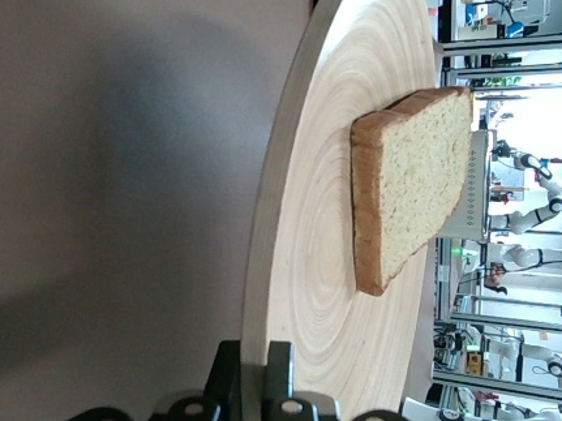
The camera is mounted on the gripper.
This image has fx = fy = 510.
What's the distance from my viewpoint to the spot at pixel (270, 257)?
About 144 millimetres
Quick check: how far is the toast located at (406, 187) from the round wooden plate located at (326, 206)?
About 79 millimetres
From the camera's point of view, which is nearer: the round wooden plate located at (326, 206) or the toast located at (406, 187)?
The round wooden plate
